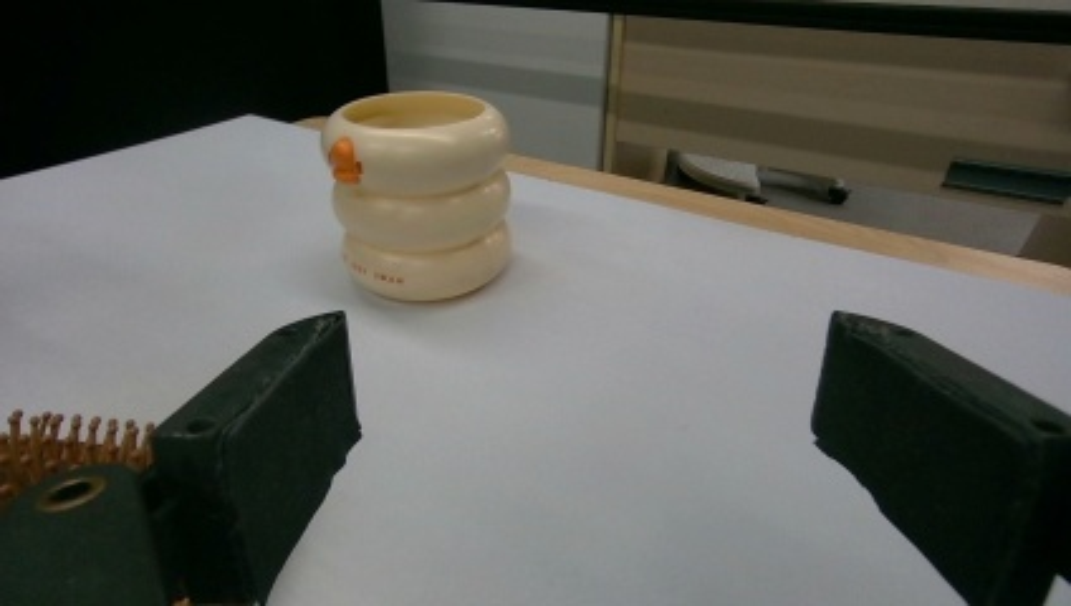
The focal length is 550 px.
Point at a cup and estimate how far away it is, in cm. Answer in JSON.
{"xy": [418, 193], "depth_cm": 27.7}
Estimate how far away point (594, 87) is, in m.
1.455
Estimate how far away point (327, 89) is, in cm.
153.2
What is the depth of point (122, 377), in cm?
26.2
